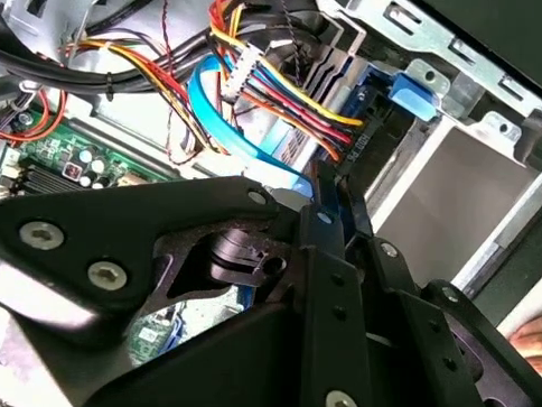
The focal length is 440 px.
(1) Range to the spot at pixel (82, 86)?
Solution: 0.242 m
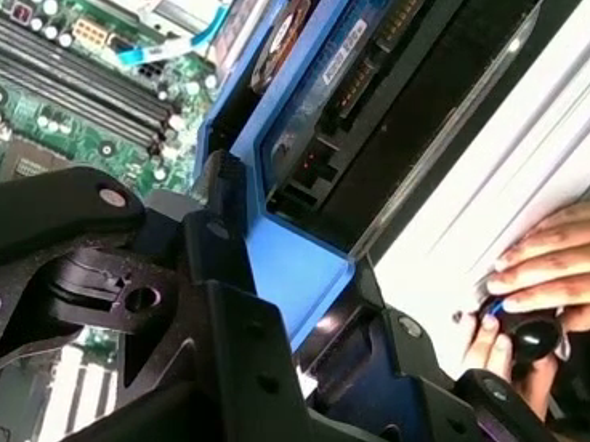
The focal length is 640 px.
(2) Range to the spot at pixel (435, 48)?
Solution: 0.135 m
